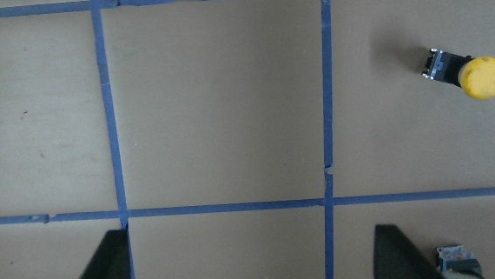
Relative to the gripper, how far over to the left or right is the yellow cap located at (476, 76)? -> right by 21.6 centimeters
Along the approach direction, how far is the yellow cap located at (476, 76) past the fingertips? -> ~20.0 centimeters
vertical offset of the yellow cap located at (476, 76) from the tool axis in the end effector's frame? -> up by 5.2 centimeters
